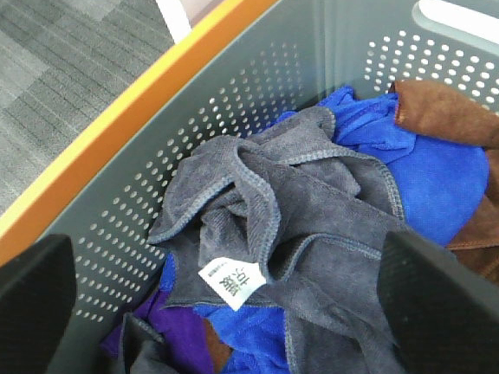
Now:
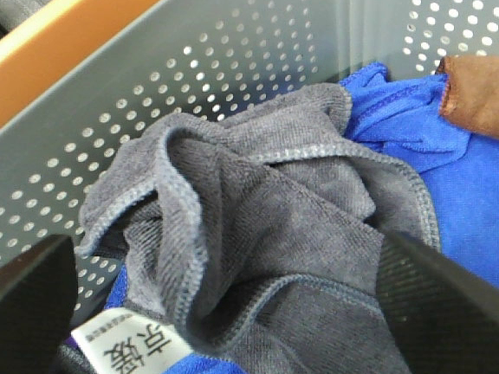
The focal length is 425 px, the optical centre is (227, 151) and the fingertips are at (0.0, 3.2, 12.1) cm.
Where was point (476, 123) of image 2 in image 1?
[419, 127]
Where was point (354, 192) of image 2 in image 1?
[346, 179]
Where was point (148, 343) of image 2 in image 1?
[238, 278]
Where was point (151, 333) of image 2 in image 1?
[238, 273]
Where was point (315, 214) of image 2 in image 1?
[326, 194]
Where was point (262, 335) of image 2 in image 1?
[296, 277]
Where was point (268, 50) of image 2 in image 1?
[271, 84]
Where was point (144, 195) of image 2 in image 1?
[218, 191]
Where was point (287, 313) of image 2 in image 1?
[312, 261]
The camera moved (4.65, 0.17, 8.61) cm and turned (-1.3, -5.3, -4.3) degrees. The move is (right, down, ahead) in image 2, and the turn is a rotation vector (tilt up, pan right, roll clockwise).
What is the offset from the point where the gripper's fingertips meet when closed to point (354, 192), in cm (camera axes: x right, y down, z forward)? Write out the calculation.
In image 1: (346, 179)
Lens distortion: small
With the camera's turn undone = (346, 179) rotated by (1.3, 5.3, 4.3) degrees = (387, 181)
Shift in x = 387 - 354 = 33 px
Pixels from centre = 387 - 227 = 160 px
Depth = (focal length × move right - pixels from centre × move ahead) / shift = (425 × 4.65 - 160 × 8.61) / 33 = (1976.25 - 1377.6) / 33 = 598.65 / 33 = 18.1 cm
Right of the camera = (x - centre x) × depth / focal length = (354 - 227) × 18.1 / 425 = 5.4 cm
Down from the camera = (y - centre y) × depth / focal length = (192 - 151) × 18.1 / 425 = 1.7 cm
Offset = (right, down, depth) - fingertips = (5.4, 1.7, 18.1) - (0.0, 3.2, 12.1) = (5.4, -1.5, 6.0) cm
Between the fingers? no
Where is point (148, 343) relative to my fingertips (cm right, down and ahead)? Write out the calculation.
In image 1: (238, 278)
Lens distortion: small
With the camera's turn undone = (238, 278) rotated by (1.3, 5.3, 4.3) degrees = (268, 270)
Shift in x = 268 - 148 = 120 px
Pixels from centre = 268 - 227 = 41 px
Depth = (focal length × move right - pixels from centre × move ahead) / shift = (425 × 4.65 - 41 × 8.61) / 120 = (1976.25 - 353.01) / 120 = 1623.24 / 120 = 13.5 cm
Right of the camera = (x - centre x) × depth / focal length = (148 - 227) × 13.5 / 425 = -2.5 cm
Down from the camera = (y - centre y) × depth / focal length = (343 - 151) × 13.5 / 425 = 6.1 cm
Offset = (right, down, depth) - fingertips = (-2.5, 6.1, 13.5) - (0.0, 3.2, 12.1) = (-2.5, 2.9, 1.4) cm
Between the fingers? no
